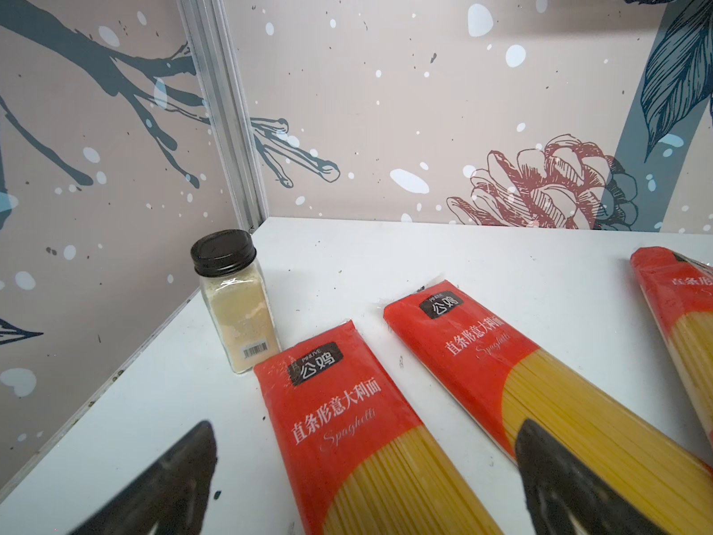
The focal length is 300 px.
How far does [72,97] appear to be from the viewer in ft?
0.900

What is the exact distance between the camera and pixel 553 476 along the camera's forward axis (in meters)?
0.076

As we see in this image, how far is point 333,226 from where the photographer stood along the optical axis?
46.8 cm

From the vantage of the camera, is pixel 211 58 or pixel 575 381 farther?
pixel 211 58

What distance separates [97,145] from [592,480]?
16.33 inches

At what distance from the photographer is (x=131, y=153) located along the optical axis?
33.1cm

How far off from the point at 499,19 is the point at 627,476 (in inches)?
17.16

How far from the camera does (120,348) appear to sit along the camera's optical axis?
1.092ft

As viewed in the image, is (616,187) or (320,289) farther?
(616,187)

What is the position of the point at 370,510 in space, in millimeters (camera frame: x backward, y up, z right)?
(-155, -116, 7)

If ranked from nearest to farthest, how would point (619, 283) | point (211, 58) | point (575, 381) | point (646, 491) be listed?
point (646, 491), point (575, 381), point (619, 283), point (211, 58)

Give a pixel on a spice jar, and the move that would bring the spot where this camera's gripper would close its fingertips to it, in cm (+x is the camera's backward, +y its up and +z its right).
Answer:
(236, 301), offset (-12.8, 2.6, -8.9)

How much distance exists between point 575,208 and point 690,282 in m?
0.208

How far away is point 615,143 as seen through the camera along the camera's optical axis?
0.396m

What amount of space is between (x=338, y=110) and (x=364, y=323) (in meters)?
0.307

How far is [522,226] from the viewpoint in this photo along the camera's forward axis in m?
0.469

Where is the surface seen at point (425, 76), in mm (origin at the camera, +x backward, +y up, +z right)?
(-400, 242, 94)

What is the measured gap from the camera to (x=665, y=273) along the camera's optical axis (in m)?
0.280
